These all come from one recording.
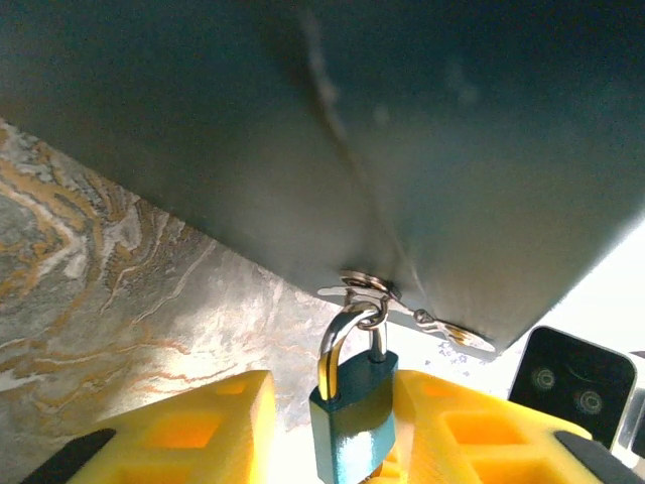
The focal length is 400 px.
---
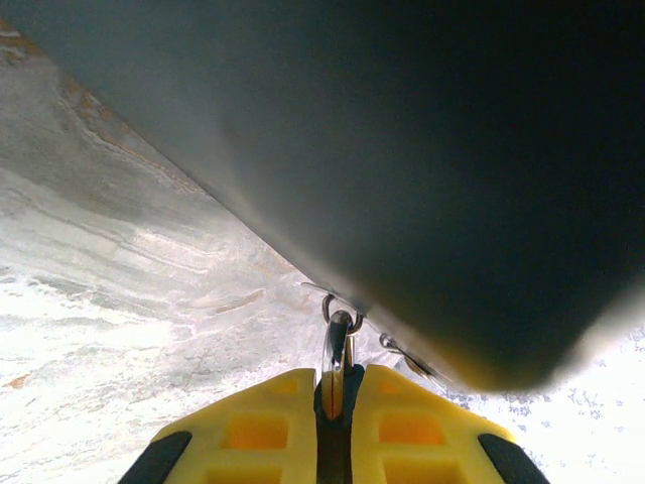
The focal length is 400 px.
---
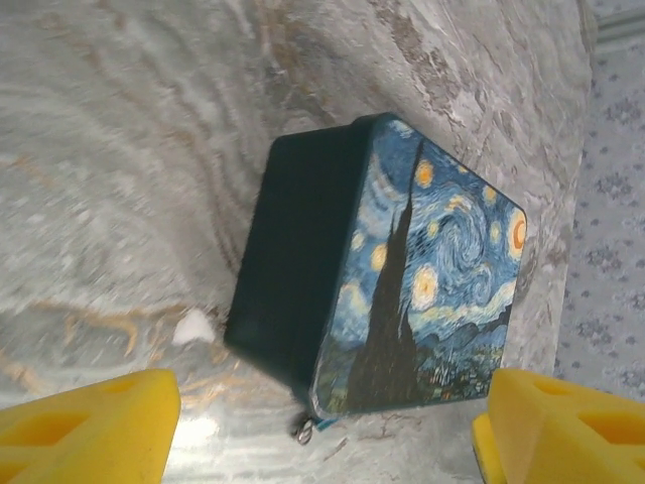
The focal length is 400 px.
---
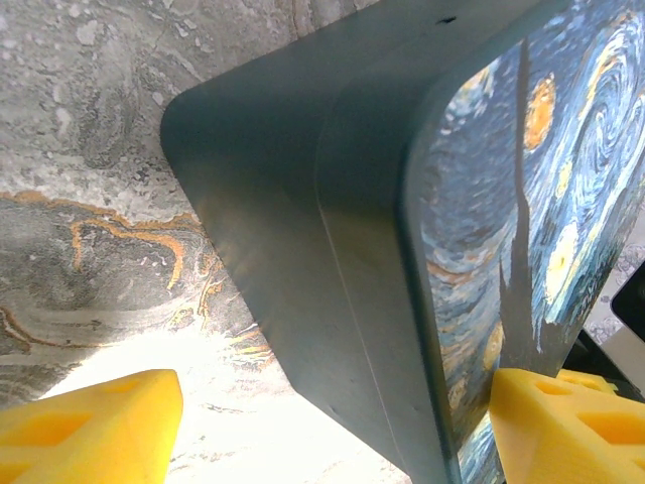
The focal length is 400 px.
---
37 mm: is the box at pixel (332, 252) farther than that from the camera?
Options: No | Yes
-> Yes
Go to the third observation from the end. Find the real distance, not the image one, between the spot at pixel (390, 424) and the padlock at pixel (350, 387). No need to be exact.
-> 12 mm
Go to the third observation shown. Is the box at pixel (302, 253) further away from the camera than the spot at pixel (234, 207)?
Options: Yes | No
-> No
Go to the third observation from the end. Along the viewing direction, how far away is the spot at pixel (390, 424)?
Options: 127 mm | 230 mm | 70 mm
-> 70 mm
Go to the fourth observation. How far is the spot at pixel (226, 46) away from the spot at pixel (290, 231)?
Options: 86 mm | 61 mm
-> 61 mm
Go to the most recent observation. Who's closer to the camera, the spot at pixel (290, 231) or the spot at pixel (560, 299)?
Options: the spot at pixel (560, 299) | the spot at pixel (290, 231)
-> the spot at pixel (290, 231)
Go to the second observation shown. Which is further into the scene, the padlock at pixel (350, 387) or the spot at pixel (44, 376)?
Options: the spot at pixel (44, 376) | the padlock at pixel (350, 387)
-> the spot at pixel (44, 376)
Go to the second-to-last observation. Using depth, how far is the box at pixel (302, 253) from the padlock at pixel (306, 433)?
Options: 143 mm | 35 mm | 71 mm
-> 143 mm
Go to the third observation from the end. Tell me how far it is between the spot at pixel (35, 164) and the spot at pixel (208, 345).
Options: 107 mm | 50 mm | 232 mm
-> 107 mm
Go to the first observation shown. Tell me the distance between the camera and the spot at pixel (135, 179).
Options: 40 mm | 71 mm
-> 71 mm
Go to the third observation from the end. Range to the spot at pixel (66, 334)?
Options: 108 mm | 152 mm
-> 108 mm
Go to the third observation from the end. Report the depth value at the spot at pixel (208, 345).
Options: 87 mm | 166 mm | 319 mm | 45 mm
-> 166 mm
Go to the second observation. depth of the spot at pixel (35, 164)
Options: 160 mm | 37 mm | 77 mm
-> 77 mm
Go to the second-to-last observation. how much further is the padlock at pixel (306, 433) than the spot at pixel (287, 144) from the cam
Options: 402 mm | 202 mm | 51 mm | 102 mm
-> 51 mm
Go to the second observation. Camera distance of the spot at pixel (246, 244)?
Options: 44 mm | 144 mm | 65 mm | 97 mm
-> 144 mm
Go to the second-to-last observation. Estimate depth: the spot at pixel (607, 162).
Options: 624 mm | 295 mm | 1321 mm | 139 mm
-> 624 mm
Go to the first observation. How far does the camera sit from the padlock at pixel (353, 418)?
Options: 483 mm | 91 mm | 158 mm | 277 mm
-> 91 mm
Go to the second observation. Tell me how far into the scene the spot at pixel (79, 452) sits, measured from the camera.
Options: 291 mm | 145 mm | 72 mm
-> 145 mm
